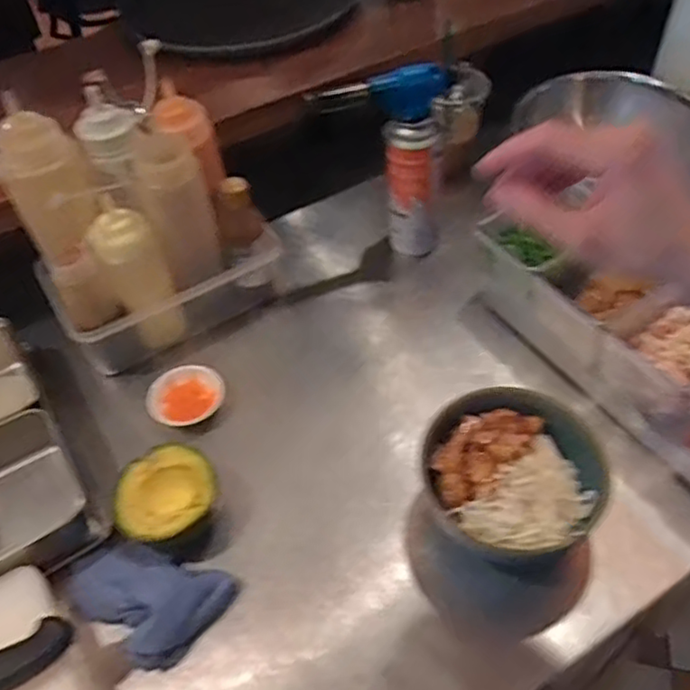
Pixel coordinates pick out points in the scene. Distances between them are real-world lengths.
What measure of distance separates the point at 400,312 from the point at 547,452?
0.233 meters

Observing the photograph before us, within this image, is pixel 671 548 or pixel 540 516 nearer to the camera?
pixel 540 516

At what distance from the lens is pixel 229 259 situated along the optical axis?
0.747 meters

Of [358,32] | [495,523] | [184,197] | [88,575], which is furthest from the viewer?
[358,32]

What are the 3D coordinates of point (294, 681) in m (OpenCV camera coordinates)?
(-0.040, 0.269, 0.520)

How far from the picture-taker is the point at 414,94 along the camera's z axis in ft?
2.223

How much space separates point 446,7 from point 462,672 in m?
0.909

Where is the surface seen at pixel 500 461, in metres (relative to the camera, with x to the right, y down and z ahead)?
(0.136, 0.102, 0.566)

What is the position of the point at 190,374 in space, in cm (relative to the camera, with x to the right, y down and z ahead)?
(-16.7, 3.2, 70.0)

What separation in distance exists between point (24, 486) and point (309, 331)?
34.8 cm

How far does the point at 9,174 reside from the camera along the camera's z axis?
0.610m

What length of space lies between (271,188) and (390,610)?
1044 millimetres

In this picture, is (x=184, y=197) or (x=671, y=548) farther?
(x=184, y=197)

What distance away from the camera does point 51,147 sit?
1.999ft

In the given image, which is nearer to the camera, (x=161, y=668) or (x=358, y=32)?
(x=161, y=668)

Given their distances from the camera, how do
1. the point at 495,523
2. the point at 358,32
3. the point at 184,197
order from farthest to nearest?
the point at 358,32
the point at 184,197
the point at 495,523

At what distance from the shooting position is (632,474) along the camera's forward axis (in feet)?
2.130

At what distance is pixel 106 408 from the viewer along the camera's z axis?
750 mm

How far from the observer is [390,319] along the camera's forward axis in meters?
0.724

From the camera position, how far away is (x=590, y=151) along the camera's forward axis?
0.326 meters

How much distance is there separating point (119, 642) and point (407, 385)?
1.181ft

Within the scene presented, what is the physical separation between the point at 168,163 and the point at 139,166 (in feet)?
0.090

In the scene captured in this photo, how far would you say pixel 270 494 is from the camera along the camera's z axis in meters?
0.650
